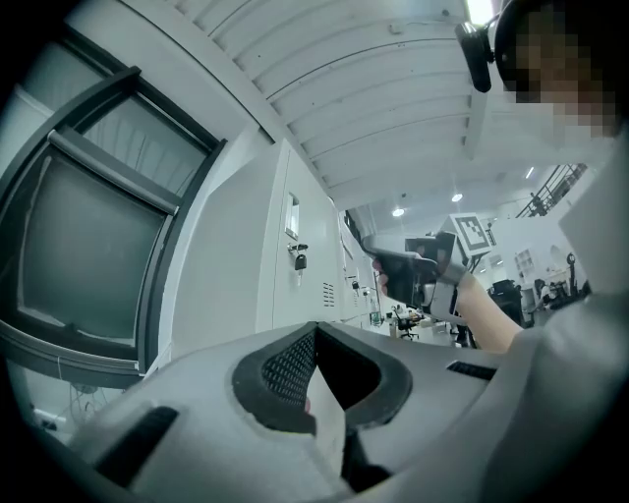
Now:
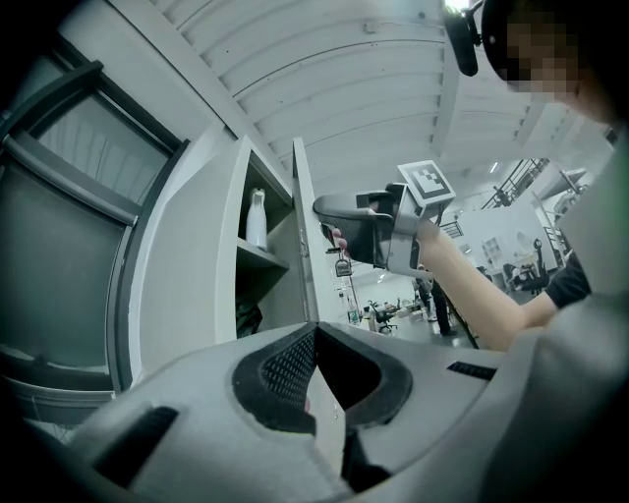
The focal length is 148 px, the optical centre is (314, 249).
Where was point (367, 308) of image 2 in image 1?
[389, 314]
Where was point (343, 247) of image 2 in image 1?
moved
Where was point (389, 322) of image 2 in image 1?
[411, 331]
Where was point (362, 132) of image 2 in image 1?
[393, 133]
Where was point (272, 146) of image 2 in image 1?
[305, 147]
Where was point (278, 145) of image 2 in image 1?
[310, 146]
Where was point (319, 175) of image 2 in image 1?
[350, 175]
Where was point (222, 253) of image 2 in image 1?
[268, 239]
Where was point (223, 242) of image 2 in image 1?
[269, 230]
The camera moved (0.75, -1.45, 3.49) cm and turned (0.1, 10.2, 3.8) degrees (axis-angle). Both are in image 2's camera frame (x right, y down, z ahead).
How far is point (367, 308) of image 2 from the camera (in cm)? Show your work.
In image 1: (389, 314)
Lens distortion: too large to triangulate
Depth by eye ≈ 517.5 cm
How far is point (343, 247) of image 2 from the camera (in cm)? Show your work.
In image 1: it moved, so can't triangulate
Depth by eye ≈ 23.7 cm
